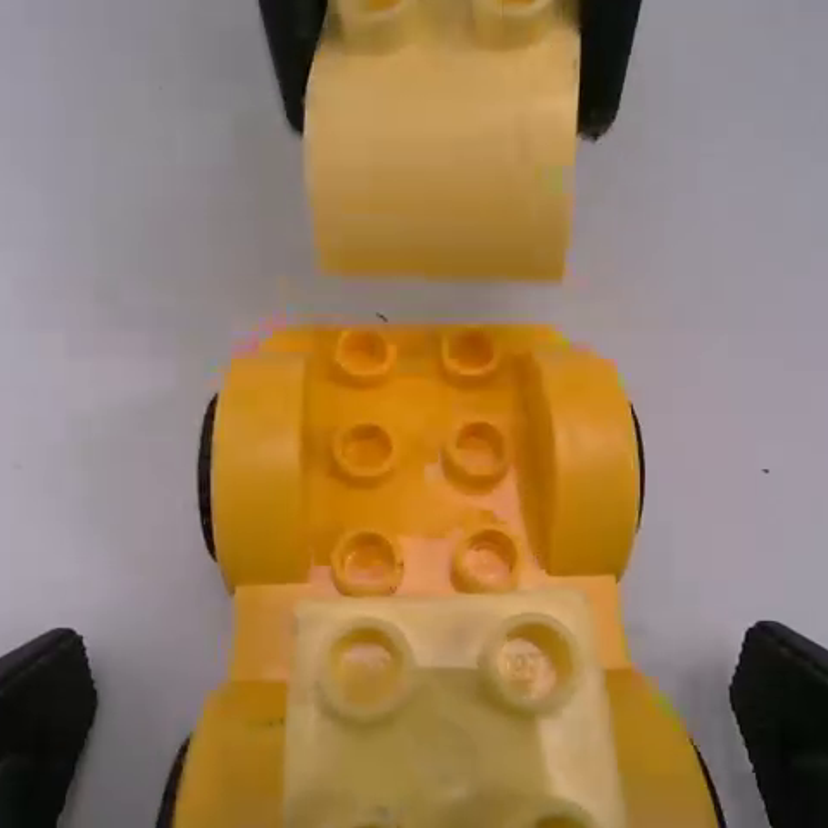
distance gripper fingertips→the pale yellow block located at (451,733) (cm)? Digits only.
3.1
